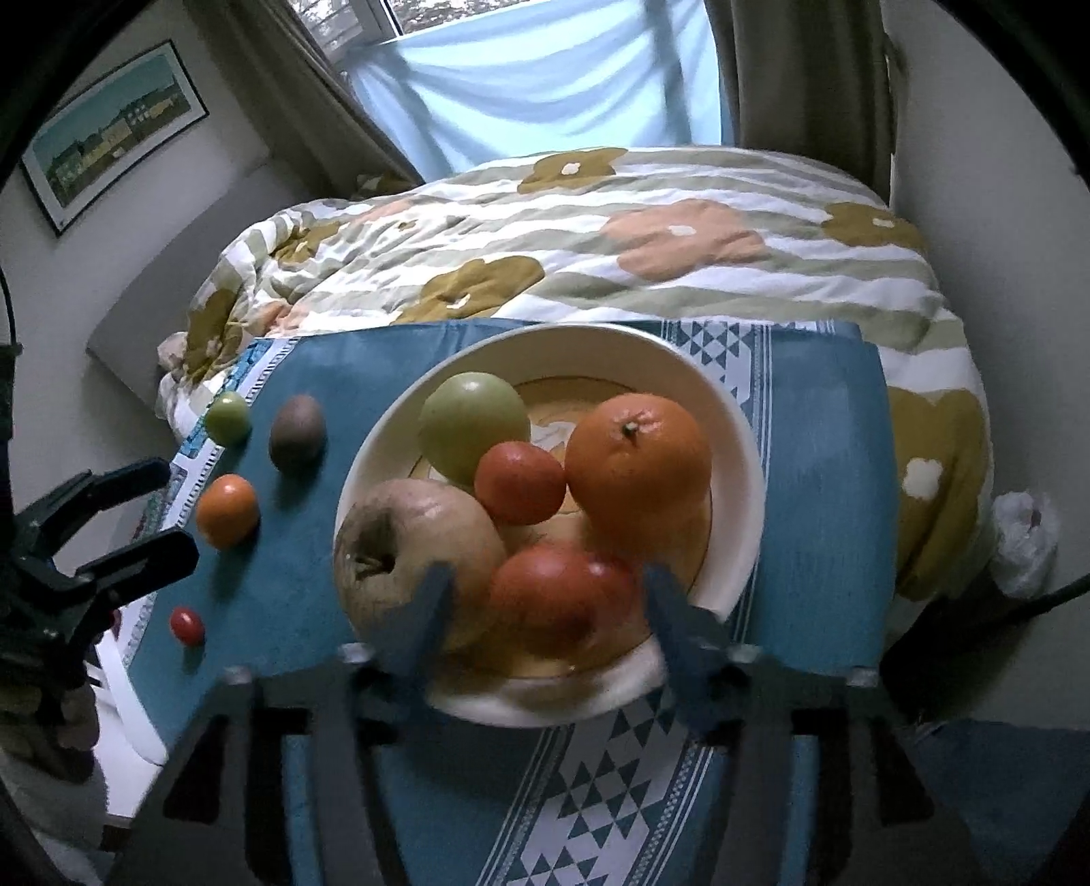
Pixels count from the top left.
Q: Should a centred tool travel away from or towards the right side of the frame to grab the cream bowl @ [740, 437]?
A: towards
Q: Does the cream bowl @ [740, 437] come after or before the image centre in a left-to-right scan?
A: after
